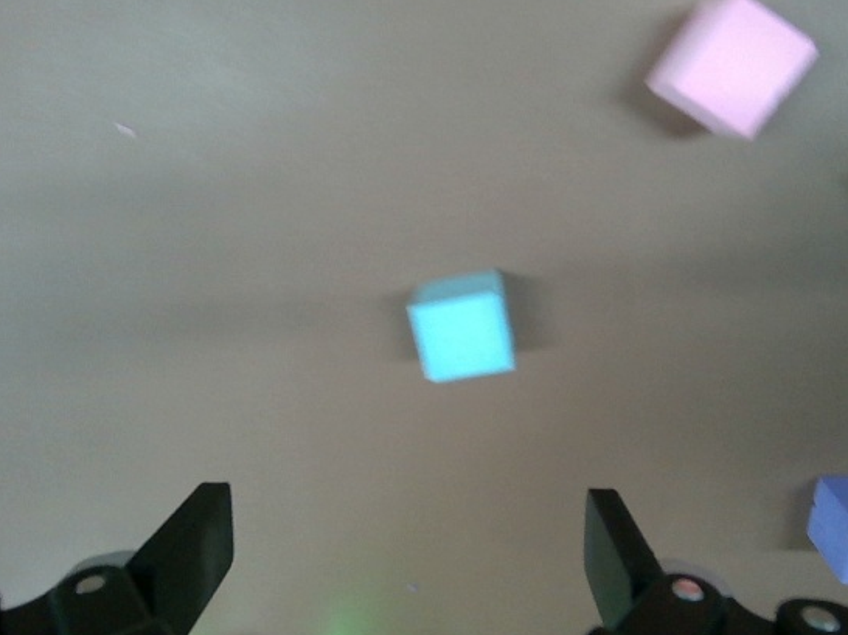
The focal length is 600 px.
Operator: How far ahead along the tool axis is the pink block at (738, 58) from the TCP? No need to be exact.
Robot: Around 21 centimetres forward.
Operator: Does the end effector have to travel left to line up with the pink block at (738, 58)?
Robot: Nope.
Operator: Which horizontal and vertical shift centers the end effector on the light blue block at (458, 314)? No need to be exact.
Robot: Jog 2 centimetres to the right and 2 centimetres up.
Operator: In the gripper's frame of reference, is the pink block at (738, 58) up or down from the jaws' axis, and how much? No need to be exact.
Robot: 18 centimetres up in the tool frame.
